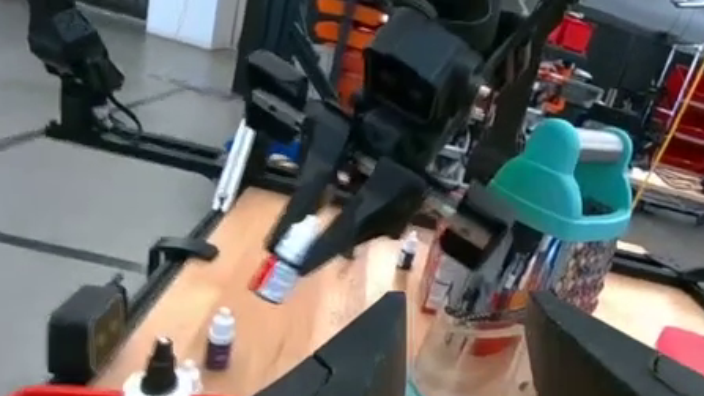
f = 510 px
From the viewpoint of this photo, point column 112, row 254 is 2.116 metres away.
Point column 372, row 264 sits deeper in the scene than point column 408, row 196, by 0.345 metres.
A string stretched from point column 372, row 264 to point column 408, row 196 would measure 0.355 metres.
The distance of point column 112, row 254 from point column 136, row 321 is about 1.847 metres.
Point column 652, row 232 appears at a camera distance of 3.994 metres.
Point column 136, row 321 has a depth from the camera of 0.434 metres.
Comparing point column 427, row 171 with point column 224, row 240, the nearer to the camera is point column 427, row 171.
